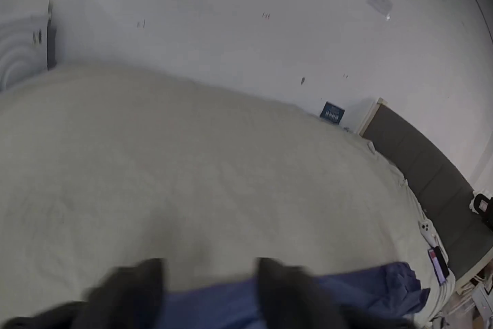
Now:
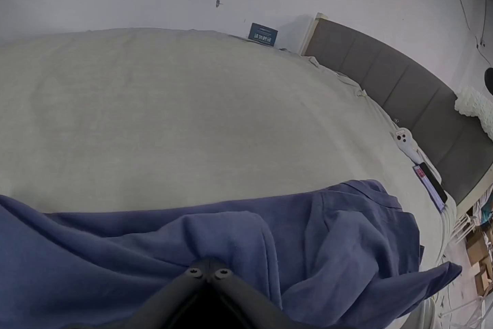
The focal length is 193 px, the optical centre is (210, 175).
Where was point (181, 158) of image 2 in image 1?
[326, 252]
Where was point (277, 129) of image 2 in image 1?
[357, 232]
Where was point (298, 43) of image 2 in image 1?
[359, 122]
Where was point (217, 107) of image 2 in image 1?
[332, 216]
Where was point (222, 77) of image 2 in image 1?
[327, 185]
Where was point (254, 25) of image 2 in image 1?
[327, 104]
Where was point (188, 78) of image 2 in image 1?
[312, 186]
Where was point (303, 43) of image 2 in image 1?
[363, 123]
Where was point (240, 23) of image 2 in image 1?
[316, 100]
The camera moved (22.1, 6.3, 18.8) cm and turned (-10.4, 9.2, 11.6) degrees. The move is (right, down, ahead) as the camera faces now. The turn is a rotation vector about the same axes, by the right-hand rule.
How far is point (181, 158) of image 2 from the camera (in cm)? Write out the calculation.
Match in image 1: (326, 252)
Lens distortion: too large to triangulate
Depth by eye ≈ 18.3 cm
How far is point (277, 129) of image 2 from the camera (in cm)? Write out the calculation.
Match in image 1: (357, 232)
Lens distortion: too large to triangulate
Depth by eye ≈ 26.0 cm
